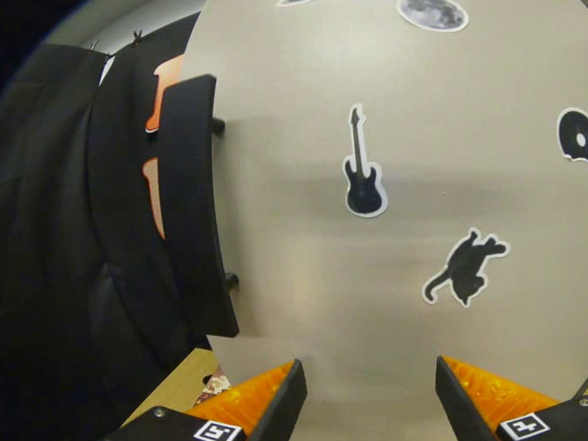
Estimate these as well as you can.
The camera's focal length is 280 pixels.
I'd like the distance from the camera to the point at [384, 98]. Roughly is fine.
Maybe 0.13 m.
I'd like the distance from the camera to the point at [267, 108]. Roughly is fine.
Maybe 0.14 m.
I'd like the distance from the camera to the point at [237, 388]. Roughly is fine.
Maybe 0.11 m.
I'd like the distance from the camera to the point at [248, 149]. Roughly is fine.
Maybe 0.15 m.
